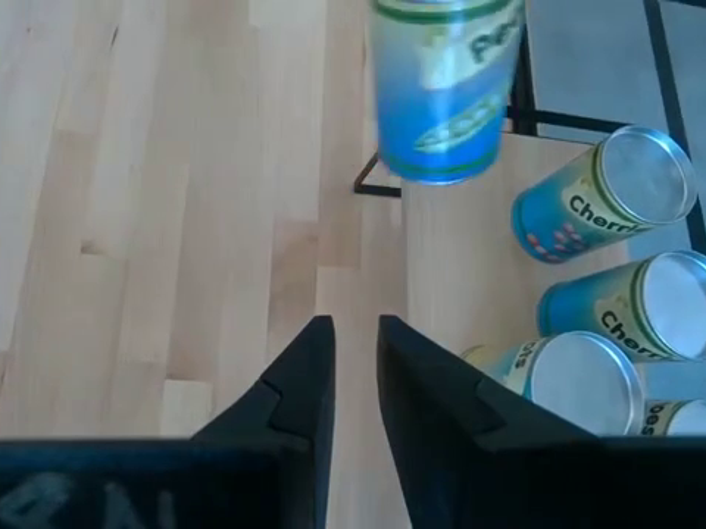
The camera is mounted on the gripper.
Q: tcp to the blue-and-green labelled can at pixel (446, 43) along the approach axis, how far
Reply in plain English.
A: About 11.6 cm along the axis.
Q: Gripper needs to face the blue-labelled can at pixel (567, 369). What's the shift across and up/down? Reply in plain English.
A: Move 13.4 cm right and 9.2 cm down to align with the blue-labelled can at pixel (567, 369).
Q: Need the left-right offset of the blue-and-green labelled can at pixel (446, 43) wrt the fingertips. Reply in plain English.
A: 4.6 cm right to line up with the blue-and-green labelled can at pixel (446, 43).
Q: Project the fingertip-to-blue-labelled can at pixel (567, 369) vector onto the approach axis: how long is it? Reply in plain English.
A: Still 13.1 cm.
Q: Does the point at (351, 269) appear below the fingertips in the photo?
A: No.
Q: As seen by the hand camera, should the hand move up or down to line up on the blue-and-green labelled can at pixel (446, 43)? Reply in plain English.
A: Up in the wrist-cam view.
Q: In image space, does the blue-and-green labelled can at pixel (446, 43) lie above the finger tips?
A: Yes.
